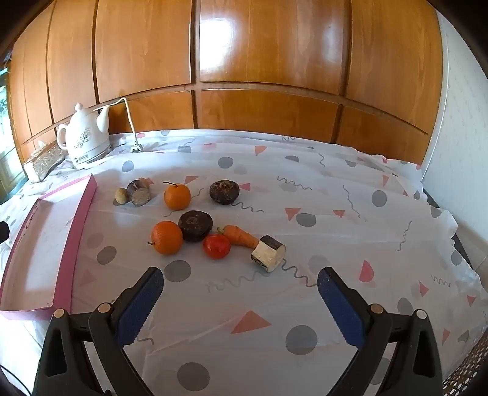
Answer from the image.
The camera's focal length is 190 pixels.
Q1. If this were one lens of a stereo pair, which would show the smaller disparity between left and right images: the white kettle or the carrot?
A1. the white kettle

Q2. In standard image pixel coordinates, would the check x(the white kettle) > x(the red tomato seen at x=216, y=245) pass?
A2. no

Q3. If you cut out the red tomato seen at x=216, y=245 and the white kettle and pasted them in a row reversing their left-to-right order, which would be leftmost, the white kettle or the red tomato seen at x=216, y=245?
A3. the red tomato

Q4. Which half, bottom or top, does the small yellow-green fruit seen at x=121, y=194 occupy after the frame is given a three-quarter turn anticlockwise?
A4. top

Q5. In a left-right flipped copy of this picture, which side would the carrot be on relative to the small yellow-green fruit seen at x=121, y=194, right or left?
A5. left

Q6. Pulled directly away from the camera, would the carrot lead the way ahead of the white kettle?
A6. no

